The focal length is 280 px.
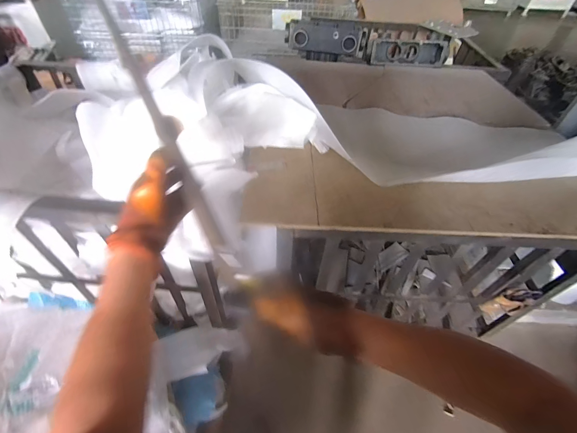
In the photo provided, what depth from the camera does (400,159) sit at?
94.0cm

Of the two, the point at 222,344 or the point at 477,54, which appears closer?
the point at 222,344

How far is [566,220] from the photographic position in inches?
31.27

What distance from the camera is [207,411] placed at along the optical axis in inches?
39.21

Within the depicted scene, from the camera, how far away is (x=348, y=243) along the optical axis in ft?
5.089

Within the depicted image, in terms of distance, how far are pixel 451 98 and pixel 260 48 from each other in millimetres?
1889

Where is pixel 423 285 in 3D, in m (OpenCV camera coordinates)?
(0.678, 0.346, 1.414)

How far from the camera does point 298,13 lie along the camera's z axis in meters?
2.315

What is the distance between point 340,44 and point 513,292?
1332 millimetres

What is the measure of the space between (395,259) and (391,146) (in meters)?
0.720

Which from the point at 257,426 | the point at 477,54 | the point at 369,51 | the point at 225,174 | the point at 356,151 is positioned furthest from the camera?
the point at 477,54

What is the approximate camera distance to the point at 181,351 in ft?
3.274

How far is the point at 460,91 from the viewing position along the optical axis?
128.7cm

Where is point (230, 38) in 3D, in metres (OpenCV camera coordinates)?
(-0.504, -1.565, 2.476)

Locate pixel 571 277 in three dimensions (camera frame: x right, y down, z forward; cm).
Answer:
(95.3, 20.5, 95.1)

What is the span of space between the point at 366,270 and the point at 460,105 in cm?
90.3

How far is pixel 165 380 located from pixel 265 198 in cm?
70.7

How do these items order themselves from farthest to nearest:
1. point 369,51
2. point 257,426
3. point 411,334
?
1. point 369,51
2. point 257,426
3. point 411,334

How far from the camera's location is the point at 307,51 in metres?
1.468

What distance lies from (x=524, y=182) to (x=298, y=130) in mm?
679

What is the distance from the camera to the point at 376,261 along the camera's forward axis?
4.922 feet

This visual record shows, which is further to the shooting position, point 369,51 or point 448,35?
point 448,35

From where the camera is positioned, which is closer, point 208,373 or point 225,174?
point 225,174
